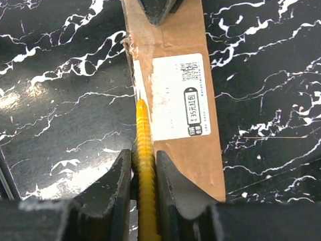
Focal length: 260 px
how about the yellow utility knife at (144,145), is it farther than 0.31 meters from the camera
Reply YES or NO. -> NO
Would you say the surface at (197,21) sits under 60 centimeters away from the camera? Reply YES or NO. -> YES
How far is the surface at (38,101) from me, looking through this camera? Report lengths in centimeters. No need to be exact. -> 31 centimeters
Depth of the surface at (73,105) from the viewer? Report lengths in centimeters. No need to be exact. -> 31 centimeters
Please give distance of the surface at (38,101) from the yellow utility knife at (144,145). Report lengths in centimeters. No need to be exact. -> 22 centimeters
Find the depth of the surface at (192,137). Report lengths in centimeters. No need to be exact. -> 24 centimeters
